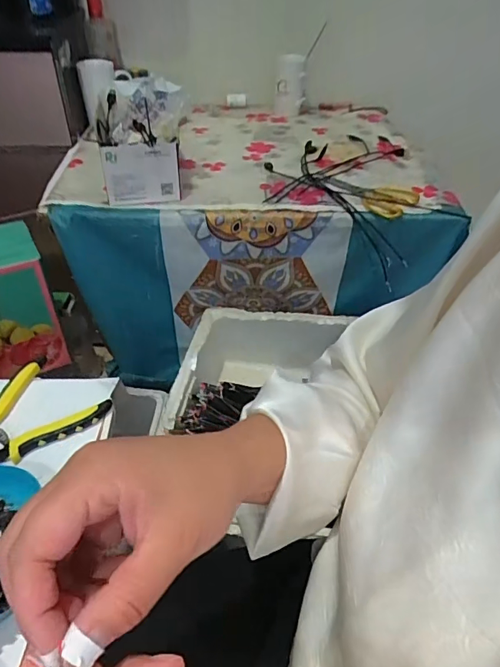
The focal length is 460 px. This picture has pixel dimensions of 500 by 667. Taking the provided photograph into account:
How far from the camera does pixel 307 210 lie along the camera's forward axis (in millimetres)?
799

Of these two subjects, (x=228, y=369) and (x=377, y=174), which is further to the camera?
(x=228, y=369)

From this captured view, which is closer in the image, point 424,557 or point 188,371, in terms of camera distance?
point 424,557

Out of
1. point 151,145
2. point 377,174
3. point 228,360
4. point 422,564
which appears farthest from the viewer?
point 228,360

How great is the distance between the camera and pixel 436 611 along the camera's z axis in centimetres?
21.1

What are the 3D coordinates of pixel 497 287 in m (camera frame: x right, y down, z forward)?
(0.124, -0.023, 0.238)

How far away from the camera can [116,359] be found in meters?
0.935

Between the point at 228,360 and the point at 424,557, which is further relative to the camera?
the point at 228,360

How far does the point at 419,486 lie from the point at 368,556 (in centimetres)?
5.0

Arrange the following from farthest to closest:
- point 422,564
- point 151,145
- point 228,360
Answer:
point 228,360 > point 151,145 > point 422,564

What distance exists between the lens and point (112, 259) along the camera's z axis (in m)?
0.807

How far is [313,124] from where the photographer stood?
3.707ft

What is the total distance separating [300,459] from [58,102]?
34.55 inches

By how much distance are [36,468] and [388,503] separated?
0.325m

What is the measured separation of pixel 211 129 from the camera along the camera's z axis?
104.3 centimetres

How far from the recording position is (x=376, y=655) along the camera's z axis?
8.78 inches

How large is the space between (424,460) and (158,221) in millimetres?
638

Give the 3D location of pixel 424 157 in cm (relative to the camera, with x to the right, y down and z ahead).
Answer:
(35.9, -36.0, 99.3)

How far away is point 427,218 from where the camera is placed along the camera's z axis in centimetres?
80.2

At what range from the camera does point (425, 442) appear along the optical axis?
0.813 ft

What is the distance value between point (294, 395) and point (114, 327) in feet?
2.159

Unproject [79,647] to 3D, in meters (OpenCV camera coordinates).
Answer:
(-0.065, 0.120, 0.168)

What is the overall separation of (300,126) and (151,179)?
0.519m
